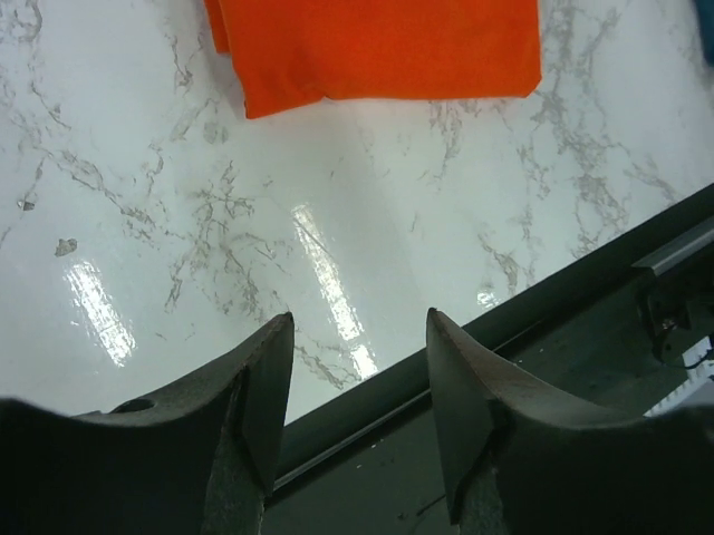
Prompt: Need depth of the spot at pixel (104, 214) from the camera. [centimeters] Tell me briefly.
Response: Close to 21.6 centimeters.

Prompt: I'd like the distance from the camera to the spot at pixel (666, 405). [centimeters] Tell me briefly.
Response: I'd estimate 37.9 centimeters.

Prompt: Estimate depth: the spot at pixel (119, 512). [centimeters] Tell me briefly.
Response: 5.0 centimeters, roughly.

